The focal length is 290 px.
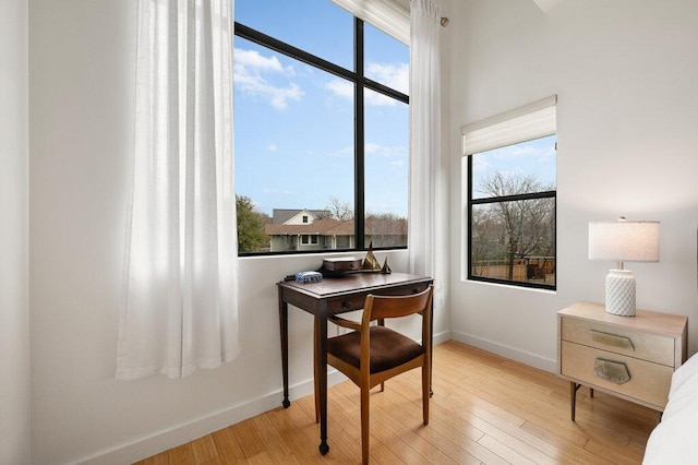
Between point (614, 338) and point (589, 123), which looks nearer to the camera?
point (614, 338)

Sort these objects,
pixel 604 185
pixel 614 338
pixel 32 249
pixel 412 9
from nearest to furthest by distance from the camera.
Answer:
pixel 32 249 → pixel 614 338 → pixel 604 185 → pixel 412 9

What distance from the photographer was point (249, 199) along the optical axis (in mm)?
1933

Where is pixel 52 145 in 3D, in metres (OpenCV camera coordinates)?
(-1.27, -0.37, 1.25)

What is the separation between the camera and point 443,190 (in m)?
2.95

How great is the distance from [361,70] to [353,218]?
1244 millimetres

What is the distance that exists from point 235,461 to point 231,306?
751 millimetres

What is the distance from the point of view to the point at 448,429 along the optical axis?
5.47 feet

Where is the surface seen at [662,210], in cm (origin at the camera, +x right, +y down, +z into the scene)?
(194, -14, 181)

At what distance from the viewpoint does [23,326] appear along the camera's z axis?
1.14 meters

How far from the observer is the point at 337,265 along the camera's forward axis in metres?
2.02

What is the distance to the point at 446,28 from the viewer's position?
117 inches

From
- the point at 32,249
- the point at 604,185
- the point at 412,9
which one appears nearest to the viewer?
the point at 32,249

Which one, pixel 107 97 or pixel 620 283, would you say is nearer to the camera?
pixel 107 97

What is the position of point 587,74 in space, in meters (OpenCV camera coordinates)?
(1.71, -1.13, 2.10)

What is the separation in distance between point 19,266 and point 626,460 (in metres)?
2.79

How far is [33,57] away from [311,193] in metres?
1.50

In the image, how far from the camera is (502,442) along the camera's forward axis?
5.10 feet

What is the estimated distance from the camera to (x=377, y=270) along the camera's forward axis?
2227mm

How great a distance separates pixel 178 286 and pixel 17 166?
0.74 m

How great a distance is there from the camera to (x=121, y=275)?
139 cm

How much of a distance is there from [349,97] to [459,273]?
1956 millimetres

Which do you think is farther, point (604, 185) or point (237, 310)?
point (604, 185)
